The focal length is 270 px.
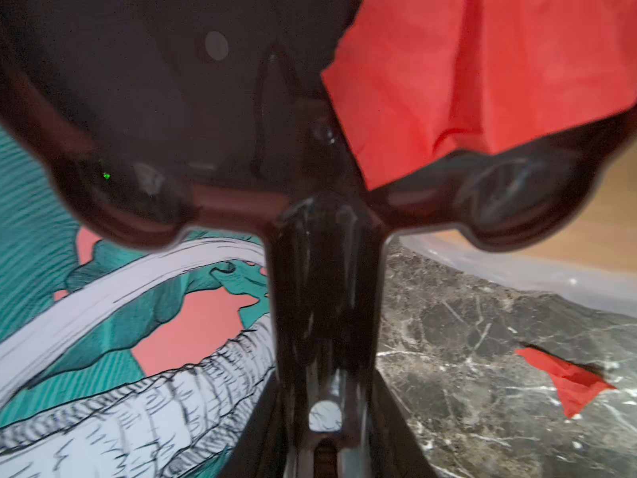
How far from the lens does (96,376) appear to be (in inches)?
13.02

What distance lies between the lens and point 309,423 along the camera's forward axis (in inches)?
2.67

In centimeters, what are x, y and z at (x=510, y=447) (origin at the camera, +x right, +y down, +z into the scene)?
(24.5, 24.7, 34.0)

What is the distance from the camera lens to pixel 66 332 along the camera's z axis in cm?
32.1

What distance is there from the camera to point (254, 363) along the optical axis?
46.4 cm

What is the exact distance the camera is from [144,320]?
37.2 centimetres

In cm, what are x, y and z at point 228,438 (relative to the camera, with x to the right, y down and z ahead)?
(-13.4, 28.0, 41.6)

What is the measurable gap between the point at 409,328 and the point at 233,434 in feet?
1.019

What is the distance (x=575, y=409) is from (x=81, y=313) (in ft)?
1.875

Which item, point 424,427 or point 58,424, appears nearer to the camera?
point 58,424

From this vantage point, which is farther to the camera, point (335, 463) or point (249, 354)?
point (249, 354)

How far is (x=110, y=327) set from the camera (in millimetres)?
347

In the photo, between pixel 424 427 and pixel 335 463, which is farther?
pixel 424 427

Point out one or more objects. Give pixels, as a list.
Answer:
- glossy black plastic dustpan (159,103)

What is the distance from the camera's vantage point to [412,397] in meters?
0.435

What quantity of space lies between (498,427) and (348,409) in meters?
0.403

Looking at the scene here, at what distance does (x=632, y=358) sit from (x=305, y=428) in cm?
36.2

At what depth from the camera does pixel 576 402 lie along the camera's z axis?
11.24 inches
